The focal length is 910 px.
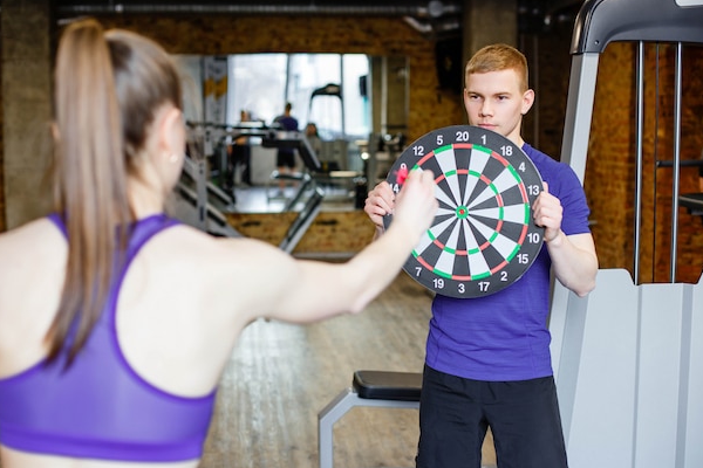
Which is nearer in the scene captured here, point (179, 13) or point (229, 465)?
point (229, 465)

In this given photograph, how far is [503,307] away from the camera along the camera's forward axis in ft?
6.76

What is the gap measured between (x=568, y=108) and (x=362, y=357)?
10.7 ft

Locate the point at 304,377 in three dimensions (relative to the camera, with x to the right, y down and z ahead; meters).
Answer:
(-0.27, 0.82, 5.19)

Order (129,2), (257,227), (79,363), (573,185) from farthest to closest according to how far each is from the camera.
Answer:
1. (257,227)
2. (129,2)
3. (573,185)
4. (79,363)

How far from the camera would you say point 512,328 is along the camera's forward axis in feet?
6.69

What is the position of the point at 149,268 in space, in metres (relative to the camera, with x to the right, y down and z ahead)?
(-0.24, 0.04, 1.08)

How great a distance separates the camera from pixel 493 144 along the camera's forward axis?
208 centimetres

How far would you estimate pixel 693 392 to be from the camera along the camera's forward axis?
2.71m

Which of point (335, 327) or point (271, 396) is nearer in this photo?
point (271, 396)

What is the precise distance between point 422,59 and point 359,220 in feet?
6.02

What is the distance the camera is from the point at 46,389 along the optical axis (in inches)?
42.3

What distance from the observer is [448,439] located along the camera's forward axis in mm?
2108

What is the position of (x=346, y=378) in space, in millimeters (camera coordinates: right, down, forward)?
(-30, 817, 5139)

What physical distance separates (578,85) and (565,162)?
221 millimetres

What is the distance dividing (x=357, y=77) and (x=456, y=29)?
1435 millimetres

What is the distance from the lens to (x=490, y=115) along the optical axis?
6.96 feet

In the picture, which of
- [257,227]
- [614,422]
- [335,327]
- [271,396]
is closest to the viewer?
[614,422]

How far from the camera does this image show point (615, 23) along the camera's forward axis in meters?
2.56

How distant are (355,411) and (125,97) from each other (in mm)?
3757

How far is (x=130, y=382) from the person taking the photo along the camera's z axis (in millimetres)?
1054

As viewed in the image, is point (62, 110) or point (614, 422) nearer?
point (62, 110)

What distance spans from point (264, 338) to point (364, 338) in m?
0.70
